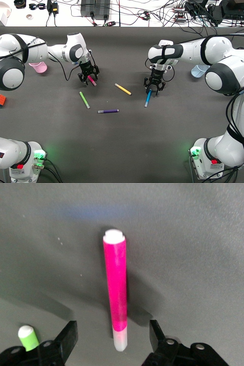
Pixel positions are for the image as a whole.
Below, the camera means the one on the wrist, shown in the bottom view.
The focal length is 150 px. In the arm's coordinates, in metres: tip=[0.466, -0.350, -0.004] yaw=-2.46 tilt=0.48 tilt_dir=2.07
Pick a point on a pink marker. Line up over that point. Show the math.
Pink marker: at (116, 293)
Spot straight below the gripper: (114, 331)
Error right in the picture ≈ 0.007 m
Error up in the picture ≈ 0.068 m
Picture right, in the arm's axes = (cos(yaw), sin(yaw)) = (cos(-2.46), sin(-2.46)) = (-0.777, -0.630)
Picture up, in the arm's axes = (-sin(yaw), cos(yaw)) = (0.630, -0.777)
Move = error right × picture right + error up × picture up = 0.007 × (-0.777, -0.630) + 0.068 × (0.630, -0.777) = (0.037, -0.057) m
Target = tip + move = (0.466, -0.350) + (0.037, -0.057) = (0.503, -0.407) m
Distance to move = √(0.037² + (-0.057)²) = 0.068 m
Already lined up (within 0.02 m)? 0.068 ≥ 0.02, so no
